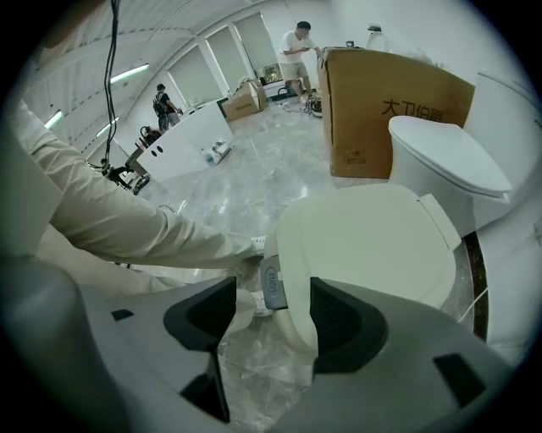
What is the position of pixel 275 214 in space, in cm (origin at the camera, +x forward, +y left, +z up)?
(68.2, -2.0, 0.9)

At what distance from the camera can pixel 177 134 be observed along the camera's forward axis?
0.94m

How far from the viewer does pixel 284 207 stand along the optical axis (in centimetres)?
69.1

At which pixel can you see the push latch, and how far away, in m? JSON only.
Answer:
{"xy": [272, 286], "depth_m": 0.141}

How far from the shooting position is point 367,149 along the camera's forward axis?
1.628 feet

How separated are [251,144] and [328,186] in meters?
1.00

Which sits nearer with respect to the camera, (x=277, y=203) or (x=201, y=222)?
(x=277, y=203)

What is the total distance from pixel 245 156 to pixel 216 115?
73.7cm

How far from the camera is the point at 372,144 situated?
468mm

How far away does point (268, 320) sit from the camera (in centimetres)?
43.1

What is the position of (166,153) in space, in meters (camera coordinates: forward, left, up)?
(1.158, 1.232, 0.732)

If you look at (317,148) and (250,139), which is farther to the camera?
(250,139)

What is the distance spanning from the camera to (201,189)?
106.2 centimetres

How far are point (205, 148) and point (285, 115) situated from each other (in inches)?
49.08

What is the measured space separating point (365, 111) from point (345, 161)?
0.27 meters

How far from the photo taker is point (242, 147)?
1.28 meters

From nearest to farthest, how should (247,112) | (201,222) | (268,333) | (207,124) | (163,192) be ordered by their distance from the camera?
(268,333), (201,222), (207,124), (163,192), (247,112)

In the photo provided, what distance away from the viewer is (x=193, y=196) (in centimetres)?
104.0
